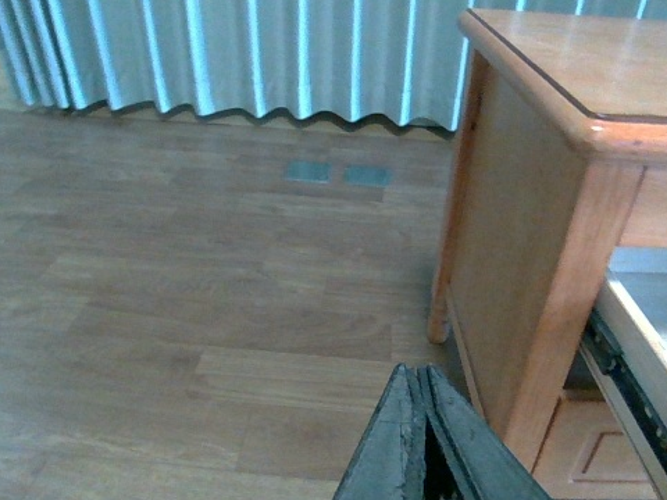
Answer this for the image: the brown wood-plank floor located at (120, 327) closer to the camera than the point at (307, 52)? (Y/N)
Y
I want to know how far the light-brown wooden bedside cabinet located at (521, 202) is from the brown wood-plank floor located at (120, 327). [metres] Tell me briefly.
approx 0.761 meters
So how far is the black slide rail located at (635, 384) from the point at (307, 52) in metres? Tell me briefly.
Best guess: 1.695 meters.
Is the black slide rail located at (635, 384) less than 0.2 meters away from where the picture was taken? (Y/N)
N
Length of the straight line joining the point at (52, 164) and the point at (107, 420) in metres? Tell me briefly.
Roughly 1.109 meters.
